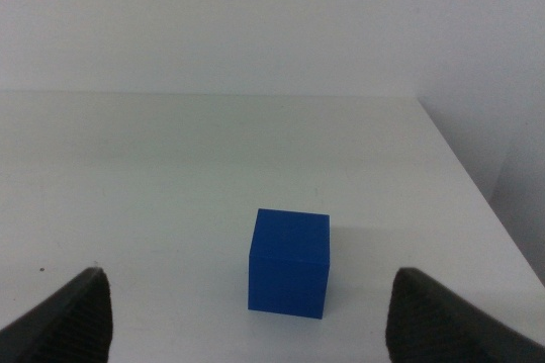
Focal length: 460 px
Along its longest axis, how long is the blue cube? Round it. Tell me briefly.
0.07 meters or so.
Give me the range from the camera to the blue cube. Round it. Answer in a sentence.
I'd say 0.28 meters.
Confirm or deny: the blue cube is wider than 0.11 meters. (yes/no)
no
